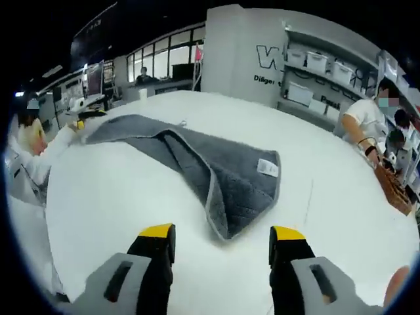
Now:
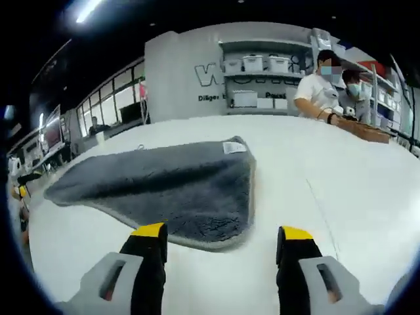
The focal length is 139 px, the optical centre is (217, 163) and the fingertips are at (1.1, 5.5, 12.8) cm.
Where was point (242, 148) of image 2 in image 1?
[275, 172]
